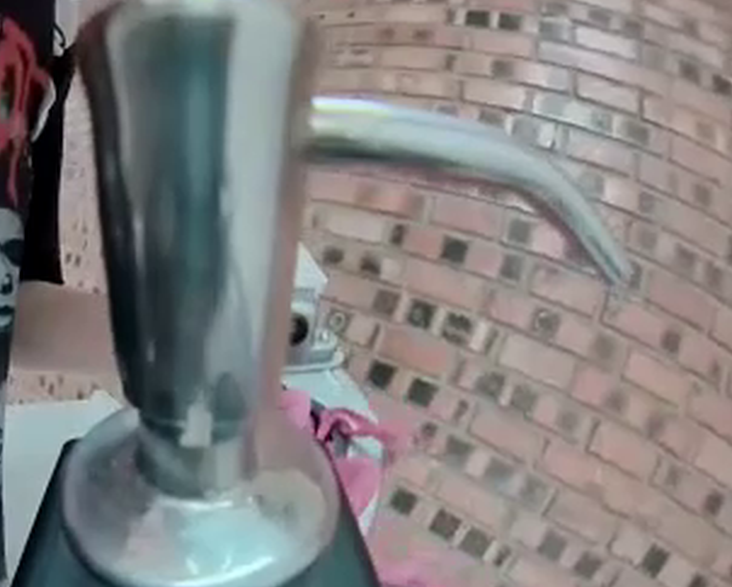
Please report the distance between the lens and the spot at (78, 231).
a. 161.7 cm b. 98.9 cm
b
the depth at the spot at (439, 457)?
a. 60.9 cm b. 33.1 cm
a
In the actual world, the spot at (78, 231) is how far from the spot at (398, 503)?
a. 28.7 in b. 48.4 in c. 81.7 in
b
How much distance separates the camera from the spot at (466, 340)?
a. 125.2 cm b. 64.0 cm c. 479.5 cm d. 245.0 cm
b
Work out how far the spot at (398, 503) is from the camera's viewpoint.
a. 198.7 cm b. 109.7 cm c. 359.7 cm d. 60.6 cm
d
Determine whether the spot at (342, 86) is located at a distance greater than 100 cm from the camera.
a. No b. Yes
a
